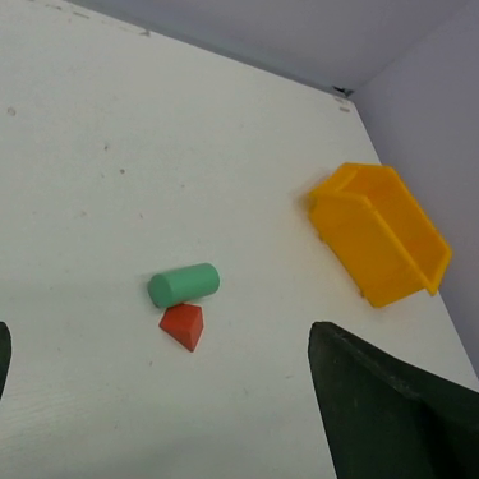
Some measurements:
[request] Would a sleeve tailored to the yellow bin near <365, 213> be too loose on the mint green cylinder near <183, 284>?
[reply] Yes.
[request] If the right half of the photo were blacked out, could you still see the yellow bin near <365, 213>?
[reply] No.
